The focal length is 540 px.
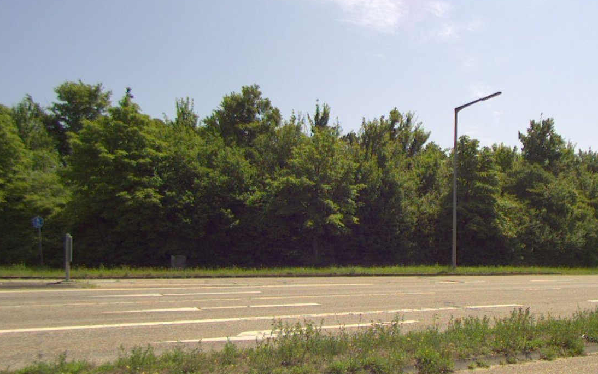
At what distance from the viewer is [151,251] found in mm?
29784

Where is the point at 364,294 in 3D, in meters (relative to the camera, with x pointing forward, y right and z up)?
(14.74, 1.84, -2.88)

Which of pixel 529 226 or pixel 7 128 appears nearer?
pixel 7 128

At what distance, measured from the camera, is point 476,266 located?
2868 cm

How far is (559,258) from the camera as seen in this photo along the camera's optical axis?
37832 mm

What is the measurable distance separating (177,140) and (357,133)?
11.8 m

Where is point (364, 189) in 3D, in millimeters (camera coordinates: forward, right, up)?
(32201, 3975, -160)

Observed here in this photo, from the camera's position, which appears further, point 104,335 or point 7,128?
point 7,128

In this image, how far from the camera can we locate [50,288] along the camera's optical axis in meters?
15.2

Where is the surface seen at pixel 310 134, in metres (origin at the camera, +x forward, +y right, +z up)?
(36.27, 0.80, 3.31)

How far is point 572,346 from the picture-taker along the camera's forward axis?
4.90m

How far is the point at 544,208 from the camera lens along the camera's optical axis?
39031mm

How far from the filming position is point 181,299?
1305cm

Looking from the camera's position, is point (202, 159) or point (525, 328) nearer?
point (525, 328)

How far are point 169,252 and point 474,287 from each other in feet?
58.0

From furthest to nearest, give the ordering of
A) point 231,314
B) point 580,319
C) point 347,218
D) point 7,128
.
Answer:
point 7,128, point 347,218, point 231,314, point 580,319

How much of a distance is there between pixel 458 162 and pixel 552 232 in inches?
366

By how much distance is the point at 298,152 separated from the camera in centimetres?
3162

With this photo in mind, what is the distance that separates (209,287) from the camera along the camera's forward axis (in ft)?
53.1

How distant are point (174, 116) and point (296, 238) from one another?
1207cm

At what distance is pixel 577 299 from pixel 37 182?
33.4m

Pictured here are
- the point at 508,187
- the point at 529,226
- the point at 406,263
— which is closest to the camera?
the point at 406,263

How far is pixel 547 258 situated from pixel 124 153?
94.6ft
